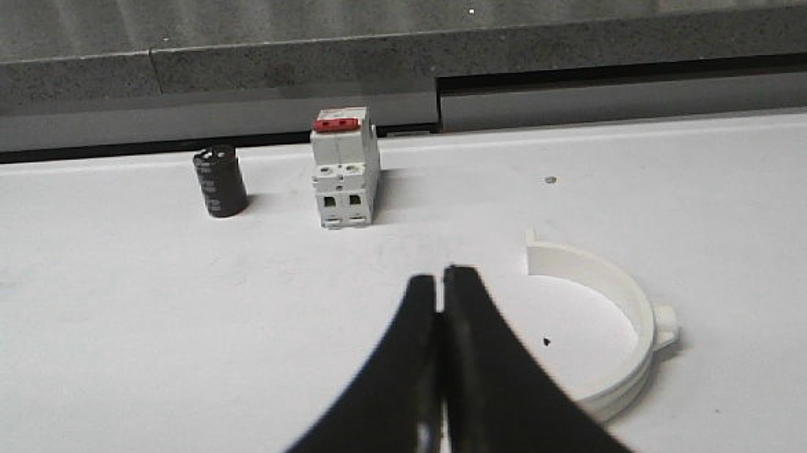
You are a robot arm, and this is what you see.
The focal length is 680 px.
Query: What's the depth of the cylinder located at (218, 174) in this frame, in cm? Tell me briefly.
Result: 48.9 cm from the camera.
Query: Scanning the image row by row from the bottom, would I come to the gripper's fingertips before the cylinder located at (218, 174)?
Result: Yep.
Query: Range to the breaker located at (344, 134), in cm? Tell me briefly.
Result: Close to 46.2 cm.
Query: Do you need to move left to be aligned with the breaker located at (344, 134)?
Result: Yep.
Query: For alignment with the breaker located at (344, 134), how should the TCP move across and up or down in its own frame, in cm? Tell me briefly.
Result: Go 6.8 cm to the left and 8.9 cm down.
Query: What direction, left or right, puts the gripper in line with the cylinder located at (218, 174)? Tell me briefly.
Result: Left, judging by the image.
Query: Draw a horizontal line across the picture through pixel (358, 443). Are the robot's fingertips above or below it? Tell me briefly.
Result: The robot's fingertips appear above pixel (358, 443) in the picture.
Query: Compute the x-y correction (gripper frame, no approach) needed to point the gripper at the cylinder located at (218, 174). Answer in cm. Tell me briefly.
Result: You'd move 16.2 cm to the left and 12.5 cm down.
